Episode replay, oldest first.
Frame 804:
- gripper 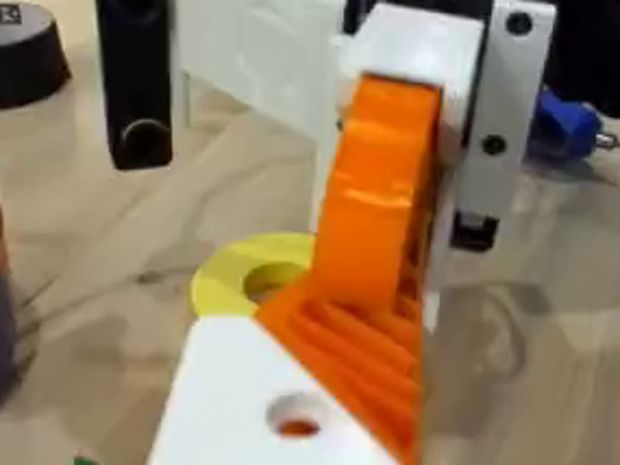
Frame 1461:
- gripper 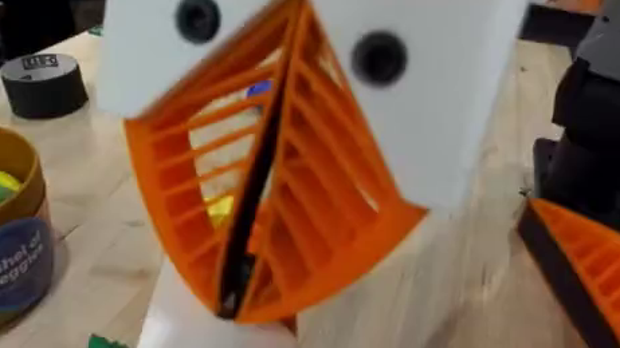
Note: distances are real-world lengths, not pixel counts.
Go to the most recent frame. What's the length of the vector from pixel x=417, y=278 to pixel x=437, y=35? 0.308 meters
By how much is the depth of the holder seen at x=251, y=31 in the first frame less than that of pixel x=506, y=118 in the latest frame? 0.344 meters
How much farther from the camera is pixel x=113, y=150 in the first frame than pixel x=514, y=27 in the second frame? 0.262 meters
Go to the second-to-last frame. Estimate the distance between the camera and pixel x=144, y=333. 0.409 meters
